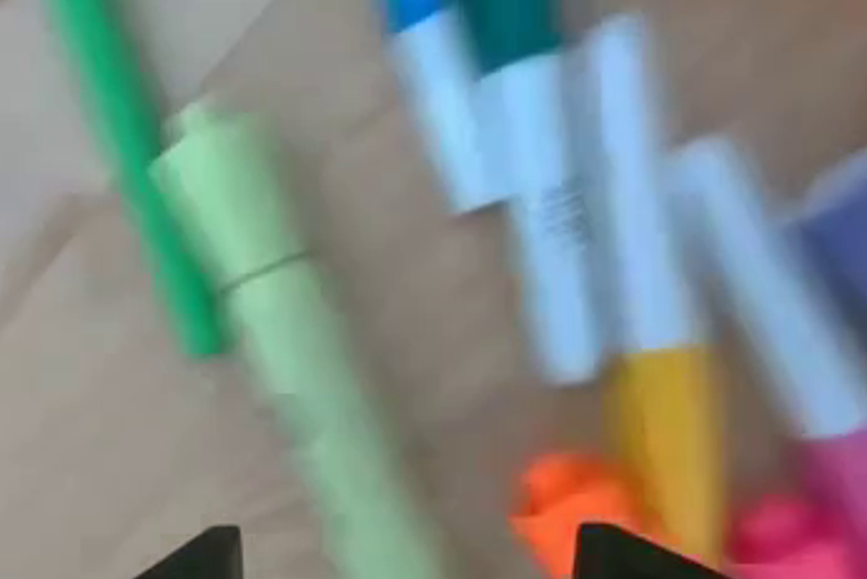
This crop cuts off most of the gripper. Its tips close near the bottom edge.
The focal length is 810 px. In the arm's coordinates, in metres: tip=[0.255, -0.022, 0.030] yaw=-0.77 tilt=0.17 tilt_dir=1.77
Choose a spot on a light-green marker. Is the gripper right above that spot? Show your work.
Light-green marker: pixel (334, 490)
Spot straight below the gripper: (414, 462)
Offset right in the image: about -0.014 m
Offset up in the image: about -0.005 m
Image right, in the arm's axes = (cos(yaw), sin(yaw)) = (cos(-0.77), sin(-0.77)) = (0.718, -0.696)
Image up, in the arm's axes = (-sin(yaw), cos(yaw)) = (0.696, 0.718)
Move = offset right * image right + offset up * image up = -0.014 * (0.718, -0.696) + (-0.005) * (0.696, 0.718) = (-0.014, 0.006) m
Goal = tip + move = (0.255, -0.022) + (-0.014, 0.006) = (0.241, -0.016) m
Distance to move = sqrt((-0.014)^2 + 0.006^2) = 0.015 m
Lined up (within 0.02 m)? 0.015 < 0.02, so yes
